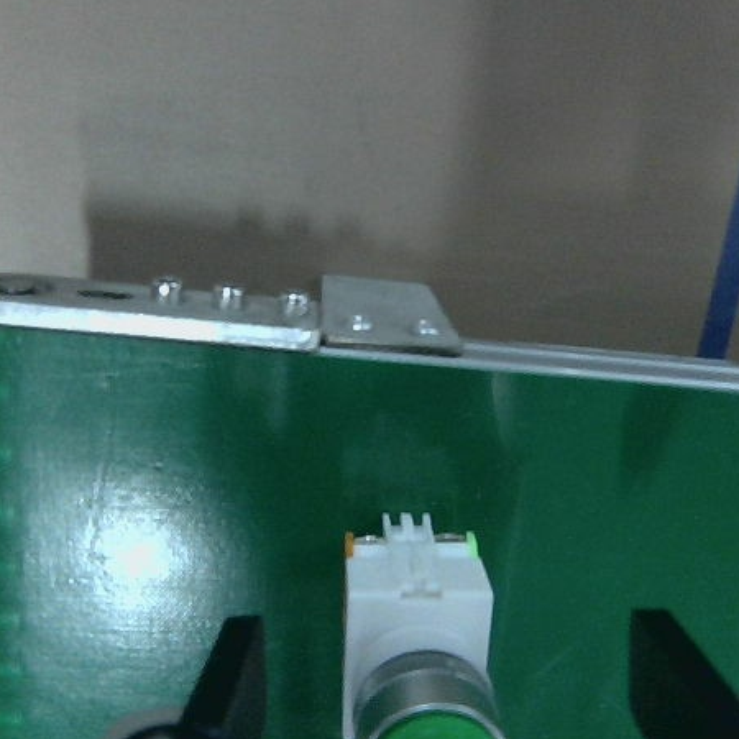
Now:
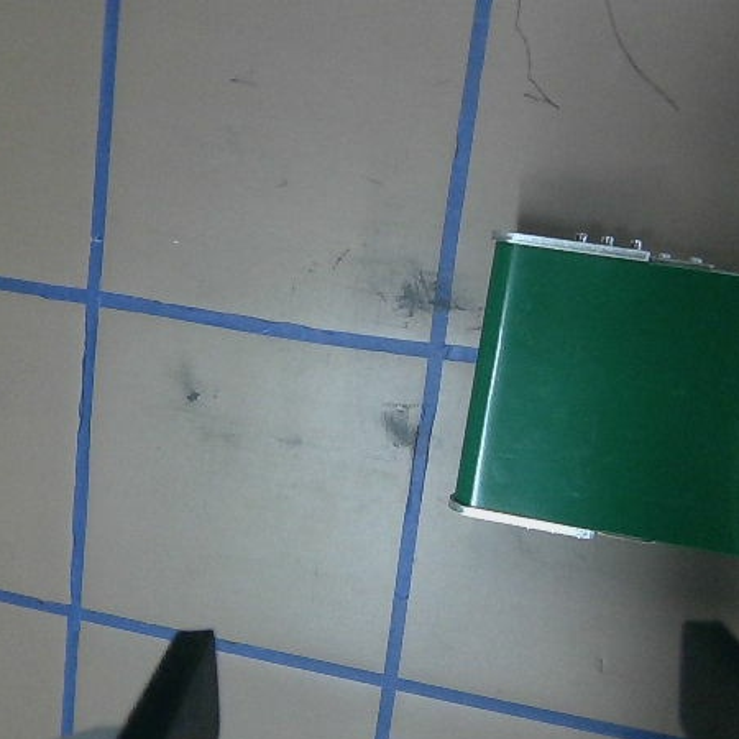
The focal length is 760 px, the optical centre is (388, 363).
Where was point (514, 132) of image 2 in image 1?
[48, 20]
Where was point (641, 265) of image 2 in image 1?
[300, 356]
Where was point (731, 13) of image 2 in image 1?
out of view
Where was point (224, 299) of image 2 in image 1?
out of view
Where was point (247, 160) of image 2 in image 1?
out of view
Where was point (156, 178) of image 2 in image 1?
out of view
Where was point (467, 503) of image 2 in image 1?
out of view
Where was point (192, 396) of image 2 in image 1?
out of view
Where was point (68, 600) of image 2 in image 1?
out of view
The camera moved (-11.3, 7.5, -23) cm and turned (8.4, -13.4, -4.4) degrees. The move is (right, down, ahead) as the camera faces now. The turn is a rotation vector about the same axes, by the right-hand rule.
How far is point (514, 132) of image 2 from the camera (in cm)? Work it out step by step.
Match in image 1: (48, 20)
Lens distortion: small
With the camera's turn undone = (48, 20) rotated by (-8.4, 13.4, 4.4) degrees = (276, 149)
Disparity in x = 276 - 514 = -238 px
Pixels from centre = 276 - 388 = -112 px
Depth = (focal length * move right - pixels from centre * move ahead) / disparity = (760 * (-11.3) - (-112) * (-23)) / (-238) = (-8588 - 2576) / (-238) = -11164 / (-238) = 46.9 cm
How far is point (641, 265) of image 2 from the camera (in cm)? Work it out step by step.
Match in image 1: (300, 356)
Lens distortion: small
With the camera's turn undone = (300, 356) rotated by (-8.4, 13.4, 4.4) degrees = (475, 469)
Disparity in y = 469 - 265 = 204 px
Pixels from centre = 469 - 363 = 106 px
Depth = (focal length * move down - pixels from centre * move ahead) / disparity = (760 * 7.5 - 106 * (-23)) / 204 = (5700 - (-2438)) / 204 = 8138 / 204 = 39.9 cm
